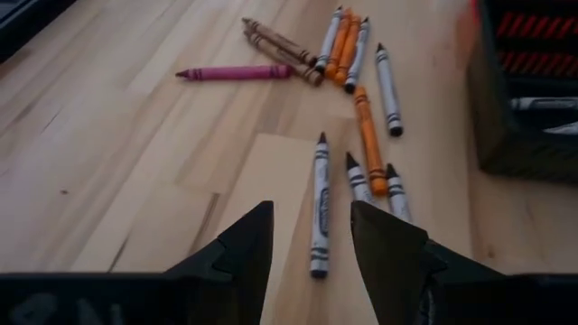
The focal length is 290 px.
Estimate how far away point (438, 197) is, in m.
0.169
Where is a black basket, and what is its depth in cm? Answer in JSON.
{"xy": [522, 153], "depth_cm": 14.1}
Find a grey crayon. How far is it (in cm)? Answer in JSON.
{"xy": [382, 57], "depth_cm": 22.5}
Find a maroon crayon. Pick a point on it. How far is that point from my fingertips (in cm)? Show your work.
Where the fingertips would meet: pixel (318, 216), depth ~ 11.0 cm
Maroon crayon: pixel (262, 71), depth ~ 22.7 cm
Forward = object depth - fingertip depth = 22.7 - 11.0 = 11.7 cm
Right of the fingertips ~ -3.2 cm
Down from the fingertips ~ -9.2 cm
Straight-line distance = sqrt(forward**2 + right**2 + down**2) = sqrt(11.7**2 + (-3.2)**2 + (-9.2)**2) = 15.2 cm
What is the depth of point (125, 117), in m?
0.217
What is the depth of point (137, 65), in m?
0.249
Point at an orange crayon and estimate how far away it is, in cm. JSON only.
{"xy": [376, 171], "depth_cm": 17.4}
